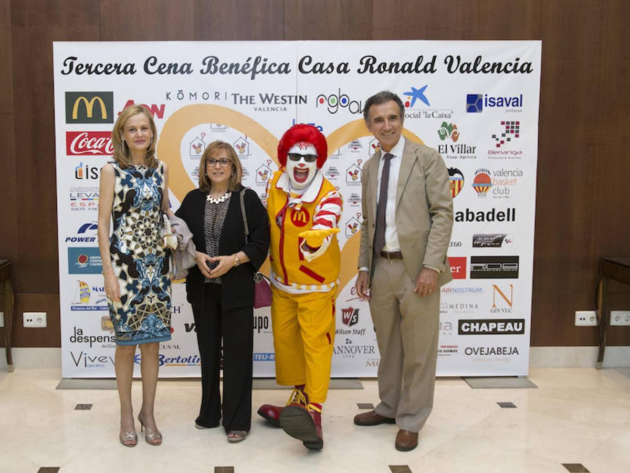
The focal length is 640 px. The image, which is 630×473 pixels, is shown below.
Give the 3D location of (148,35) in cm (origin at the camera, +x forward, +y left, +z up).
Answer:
(421, 110, 132)

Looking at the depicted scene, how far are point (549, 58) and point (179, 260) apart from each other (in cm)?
288

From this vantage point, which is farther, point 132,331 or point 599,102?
point 599,102

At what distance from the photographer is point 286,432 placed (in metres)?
3.11

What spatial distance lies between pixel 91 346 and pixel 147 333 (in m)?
1.24

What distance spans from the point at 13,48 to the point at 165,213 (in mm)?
1874

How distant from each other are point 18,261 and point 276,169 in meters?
1.88

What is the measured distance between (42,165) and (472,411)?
321cm

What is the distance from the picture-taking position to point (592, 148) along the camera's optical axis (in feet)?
14.7

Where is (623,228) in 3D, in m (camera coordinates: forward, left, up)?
(4.56, -2.20, 0.06)

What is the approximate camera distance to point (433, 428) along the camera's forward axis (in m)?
3.60

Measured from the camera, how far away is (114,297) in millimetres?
3128

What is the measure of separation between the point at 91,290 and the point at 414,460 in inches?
92.9

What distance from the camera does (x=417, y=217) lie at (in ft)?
10.7

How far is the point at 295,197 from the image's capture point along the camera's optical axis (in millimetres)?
3309

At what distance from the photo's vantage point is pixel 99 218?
3.16 m

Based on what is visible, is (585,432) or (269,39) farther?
(269,39)

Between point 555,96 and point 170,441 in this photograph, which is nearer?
point 170,441

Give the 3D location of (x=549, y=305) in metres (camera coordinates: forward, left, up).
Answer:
(4.58, -1.68, -0.49)

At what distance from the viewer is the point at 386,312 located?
340 centimetres

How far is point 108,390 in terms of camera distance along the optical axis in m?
4.12
